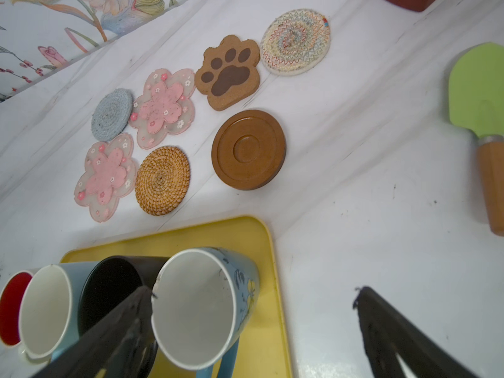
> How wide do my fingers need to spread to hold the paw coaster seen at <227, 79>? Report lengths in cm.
Maybe 11.2 centimeters.
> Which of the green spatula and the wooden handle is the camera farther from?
Farther: the green spatula
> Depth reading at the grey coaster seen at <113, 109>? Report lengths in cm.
Depth: 42.0 centimeters.
